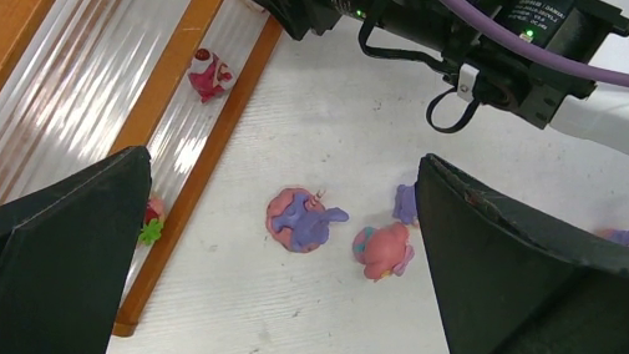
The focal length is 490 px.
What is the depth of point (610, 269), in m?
0.063
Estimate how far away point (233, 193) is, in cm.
49.5
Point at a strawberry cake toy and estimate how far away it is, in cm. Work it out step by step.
Pixel: (209, 75)
Edge pixels: (190, 84), (223, 64)
Size in pixels = √((223 − 190)² + (84 − 64)²) = 39 px
Real size ≈ 3.7 cm
Depth = focal length × real size ÷ size in pixels = 490 × 3.7 ÷ 39 = 46.5 cm
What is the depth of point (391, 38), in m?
0.539
